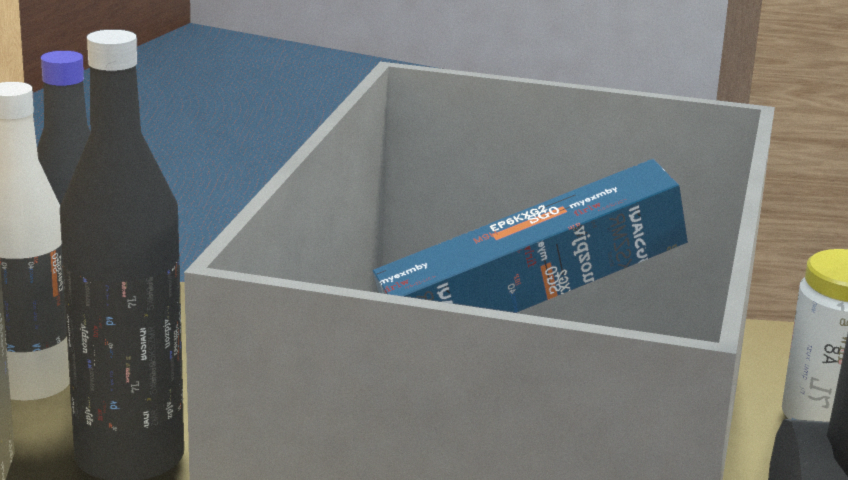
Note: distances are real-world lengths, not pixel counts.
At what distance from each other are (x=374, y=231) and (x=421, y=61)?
141.49 inches

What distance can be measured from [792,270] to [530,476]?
67.84 inches

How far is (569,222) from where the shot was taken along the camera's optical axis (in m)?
1.019

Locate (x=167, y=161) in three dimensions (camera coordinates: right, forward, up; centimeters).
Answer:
(-64.4, 400.9, 19.7)

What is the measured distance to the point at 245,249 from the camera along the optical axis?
0.944m

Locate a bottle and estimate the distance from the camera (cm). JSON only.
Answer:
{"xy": [121, 284], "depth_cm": 102.1}

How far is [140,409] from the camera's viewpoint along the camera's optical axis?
1.062m

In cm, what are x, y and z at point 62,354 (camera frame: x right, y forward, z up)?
(-26.7, 118.0, -8.5)

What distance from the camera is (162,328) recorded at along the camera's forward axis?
41.33 inches

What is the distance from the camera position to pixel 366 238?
122.6 cm

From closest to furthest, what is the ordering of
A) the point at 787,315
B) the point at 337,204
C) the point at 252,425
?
the point at 252,425 < the point at 337,204 < the point at 787,315

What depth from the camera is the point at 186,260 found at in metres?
3.482

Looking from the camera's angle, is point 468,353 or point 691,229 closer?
point 468,353

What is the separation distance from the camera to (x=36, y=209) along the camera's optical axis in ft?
3.687

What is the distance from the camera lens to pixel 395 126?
1.239m

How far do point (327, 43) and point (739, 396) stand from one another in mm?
3807

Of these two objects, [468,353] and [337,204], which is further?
[337,204]

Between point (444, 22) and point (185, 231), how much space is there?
4.595ft
